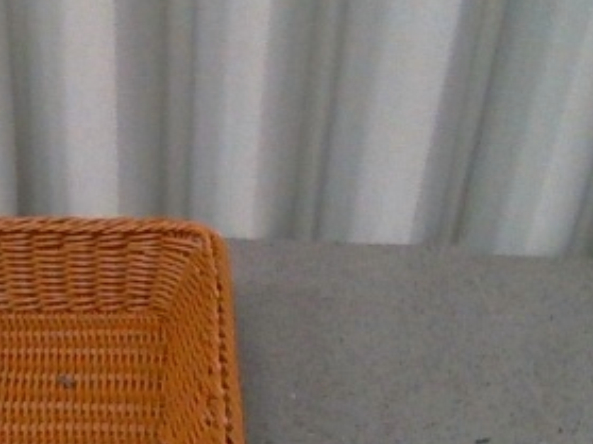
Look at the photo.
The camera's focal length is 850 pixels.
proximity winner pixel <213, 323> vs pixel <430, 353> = pixel <213, 323>
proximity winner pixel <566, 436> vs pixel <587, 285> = pixel <566, 436>
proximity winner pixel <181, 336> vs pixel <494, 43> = pixel <181, 336>
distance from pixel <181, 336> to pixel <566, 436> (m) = 0.242
